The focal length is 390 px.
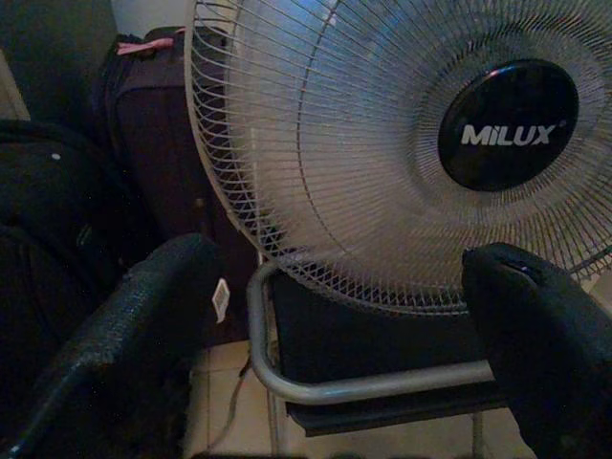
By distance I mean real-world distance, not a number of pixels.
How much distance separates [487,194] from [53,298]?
0.420 meters

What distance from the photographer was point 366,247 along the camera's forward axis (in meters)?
0.355

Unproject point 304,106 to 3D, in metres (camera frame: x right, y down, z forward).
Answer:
(-0.003, -0.085, 0.270)

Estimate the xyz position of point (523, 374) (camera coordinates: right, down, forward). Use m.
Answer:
(0.042, 0.028, 0.075)

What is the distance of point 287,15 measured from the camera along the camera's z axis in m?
0.241

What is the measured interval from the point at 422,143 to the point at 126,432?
0.253 meters

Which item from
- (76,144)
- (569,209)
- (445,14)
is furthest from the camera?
(76,144)

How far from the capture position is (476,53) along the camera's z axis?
0.787ft

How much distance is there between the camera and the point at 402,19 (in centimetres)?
23.3

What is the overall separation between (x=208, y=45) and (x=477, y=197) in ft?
0.724

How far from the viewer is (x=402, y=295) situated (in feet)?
1.321

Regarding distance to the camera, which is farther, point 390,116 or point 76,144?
point 76,144

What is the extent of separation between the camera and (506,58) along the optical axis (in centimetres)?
24.1

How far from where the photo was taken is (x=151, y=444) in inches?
2.77

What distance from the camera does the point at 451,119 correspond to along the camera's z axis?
0.841 feet

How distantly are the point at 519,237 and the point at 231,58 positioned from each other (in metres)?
0.272

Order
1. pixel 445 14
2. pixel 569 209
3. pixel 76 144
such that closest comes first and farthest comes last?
pixel 445 14 < pixel 569 209 < pixel 76 144

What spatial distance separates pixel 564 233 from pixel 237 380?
69.8 centimetres

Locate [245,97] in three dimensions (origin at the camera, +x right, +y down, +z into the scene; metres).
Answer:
(-0.046, -0.094, 0.278)

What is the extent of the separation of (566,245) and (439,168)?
0.513 ft

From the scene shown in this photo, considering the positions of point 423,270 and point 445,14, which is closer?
point 445,14

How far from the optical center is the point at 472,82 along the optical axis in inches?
9.66

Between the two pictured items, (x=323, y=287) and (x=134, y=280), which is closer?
(x=134, y=280)
